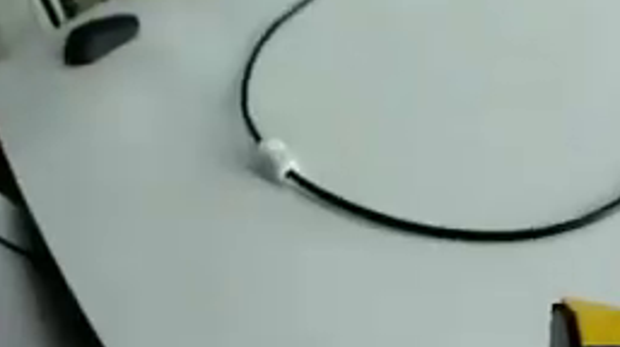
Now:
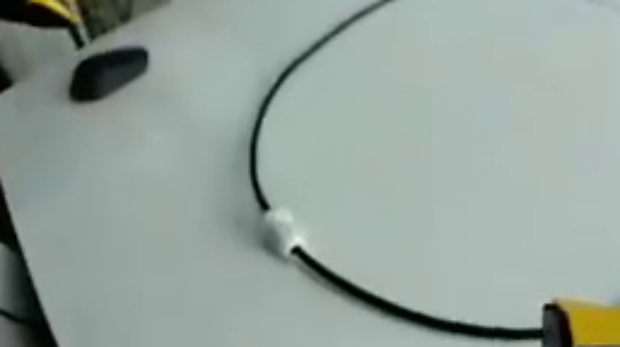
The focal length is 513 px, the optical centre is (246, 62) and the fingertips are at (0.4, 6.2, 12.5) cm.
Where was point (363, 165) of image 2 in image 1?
[347, 102]
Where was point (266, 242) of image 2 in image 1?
[261, 169]
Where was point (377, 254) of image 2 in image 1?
[365, 175]
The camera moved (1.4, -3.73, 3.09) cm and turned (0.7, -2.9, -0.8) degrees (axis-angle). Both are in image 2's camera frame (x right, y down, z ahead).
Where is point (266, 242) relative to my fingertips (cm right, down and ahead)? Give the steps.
In image 1: (261, 169)
Lens distortion: too large to triangulate
Depth by eye ≈ 32.2 cm
Right of the camera ≈ 1.3 cm
Down from the camera ≈ 11.9 cm
Offset = (right, down, depth) - fingertips = (1.3, 11.9, 32.2) - (0.4, 6.2, 12.5) = (0.9, 5.7, 19.7) cm
Between the fingers? no
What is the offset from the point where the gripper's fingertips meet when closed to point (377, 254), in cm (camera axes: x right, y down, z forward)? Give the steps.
In image 1: (365, 175)
Lens distortion: too large to triangulate
Depth by eye ≈ 29.3 cm
Right of the camera ≈ 8.1 cm
Down from the camera ≈ 11.8 cm
Offset = (right, down, depth) - fingertips = (8.1, 11.8, 29.3) - (0.4, 6.2, 12.5) = (7.7, 5.6, 16.8) cm
Between the fingers? no
